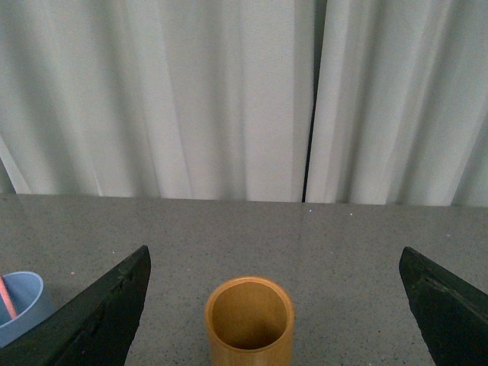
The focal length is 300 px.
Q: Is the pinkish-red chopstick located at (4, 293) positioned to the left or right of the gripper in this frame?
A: left
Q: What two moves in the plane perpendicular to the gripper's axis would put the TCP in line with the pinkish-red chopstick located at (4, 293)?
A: left: 27.4 centimetres, then down: 19.8 centimetres
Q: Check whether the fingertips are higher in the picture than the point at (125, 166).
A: no
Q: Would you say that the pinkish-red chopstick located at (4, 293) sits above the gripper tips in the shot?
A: no
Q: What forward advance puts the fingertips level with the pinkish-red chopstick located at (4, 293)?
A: 15.2 centimetres
